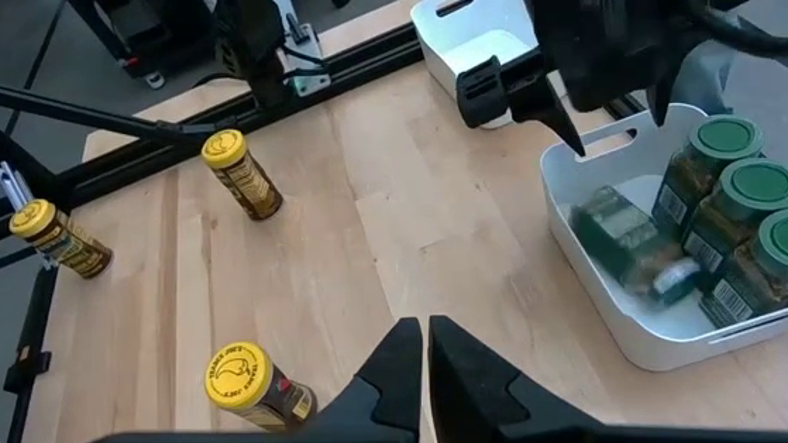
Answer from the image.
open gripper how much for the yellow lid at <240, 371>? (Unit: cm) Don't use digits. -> five centimetres
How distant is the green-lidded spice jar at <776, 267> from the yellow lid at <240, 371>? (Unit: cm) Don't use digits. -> thirty-five centimetres
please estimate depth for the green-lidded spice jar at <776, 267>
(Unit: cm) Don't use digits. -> twenty-seven centimetres
